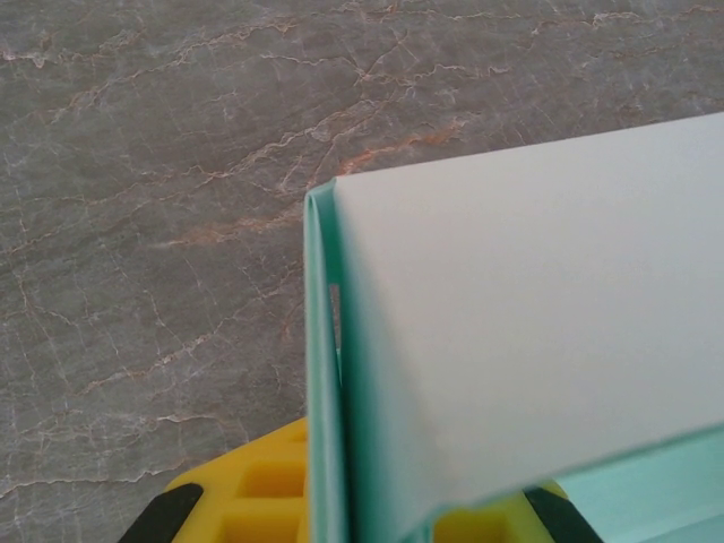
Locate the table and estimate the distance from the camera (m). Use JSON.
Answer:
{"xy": [146, 171], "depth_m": 0.218}

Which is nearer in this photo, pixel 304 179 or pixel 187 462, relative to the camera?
pixel 187 462

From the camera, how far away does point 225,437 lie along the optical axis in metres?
0.195

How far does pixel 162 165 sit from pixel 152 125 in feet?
0.077

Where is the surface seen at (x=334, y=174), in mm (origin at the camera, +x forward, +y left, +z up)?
(236, 12, 52)

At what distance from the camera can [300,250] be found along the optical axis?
22.2 cm

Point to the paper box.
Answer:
[532, 317]

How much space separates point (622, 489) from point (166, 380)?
0.626ft

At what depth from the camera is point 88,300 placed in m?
0.199

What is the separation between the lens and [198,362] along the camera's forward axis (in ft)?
0.658

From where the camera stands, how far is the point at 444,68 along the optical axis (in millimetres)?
266

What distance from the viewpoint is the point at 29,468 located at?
17.9 centimetres

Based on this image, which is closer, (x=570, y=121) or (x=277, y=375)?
(x=277, y=375)

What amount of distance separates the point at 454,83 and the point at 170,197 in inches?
6.86

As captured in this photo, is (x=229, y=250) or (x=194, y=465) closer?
(x=194, y=465)

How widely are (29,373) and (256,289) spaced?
101 mm

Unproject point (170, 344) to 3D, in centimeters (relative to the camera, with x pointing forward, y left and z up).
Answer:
(20.0, 8.4, -3.2)

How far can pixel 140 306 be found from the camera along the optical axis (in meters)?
0.202

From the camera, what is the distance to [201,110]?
231 mm
